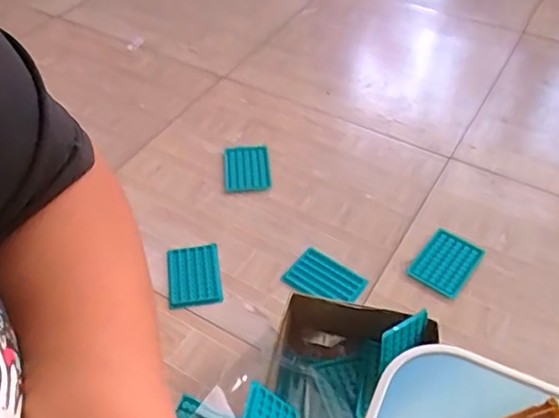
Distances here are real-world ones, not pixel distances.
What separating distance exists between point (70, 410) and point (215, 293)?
768 mm

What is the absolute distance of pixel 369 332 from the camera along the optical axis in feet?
2.80

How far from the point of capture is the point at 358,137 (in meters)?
1.28

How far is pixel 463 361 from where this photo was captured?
0.34m

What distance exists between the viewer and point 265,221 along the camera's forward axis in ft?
3.65

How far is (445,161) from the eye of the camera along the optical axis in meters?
1.25

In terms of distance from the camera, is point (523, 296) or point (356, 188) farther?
point (356, 188)

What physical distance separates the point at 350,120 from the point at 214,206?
423 millimetres

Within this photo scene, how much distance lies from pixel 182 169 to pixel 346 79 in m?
0.52

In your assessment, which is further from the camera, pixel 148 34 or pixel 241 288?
pixel 148 34

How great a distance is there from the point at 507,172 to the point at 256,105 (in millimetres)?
591

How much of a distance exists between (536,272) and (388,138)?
0.45 meters

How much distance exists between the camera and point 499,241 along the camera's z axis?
3.514ft

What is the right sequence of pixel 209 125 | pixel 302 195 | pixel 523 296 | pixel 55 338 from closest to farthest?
1. pixel 55 338
2. pixel 523 296
3. pixel 302 195
4. pixel 209 125

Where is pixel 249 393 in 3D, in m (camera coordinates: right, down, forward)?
(-0.040, 0.241, 0.738)

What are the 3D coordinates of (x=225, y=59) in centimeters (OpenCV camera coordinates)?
(-14.5, -40.6, 152.1)

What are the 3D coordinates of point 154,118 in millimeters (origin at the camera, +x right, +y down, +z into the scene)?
(-299, -217, 1342)

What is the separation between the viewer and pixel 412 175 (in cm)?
117.7

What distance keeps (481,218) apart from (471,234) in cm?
4.5

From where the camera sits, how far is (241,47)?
158.4cm

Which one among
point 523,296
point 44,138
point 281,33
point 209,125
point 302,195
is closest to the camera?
point 44,138

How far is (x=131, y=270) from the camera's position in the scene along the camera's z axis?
29.6 cm

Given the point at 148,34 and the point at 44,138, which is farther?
the point at 148,34
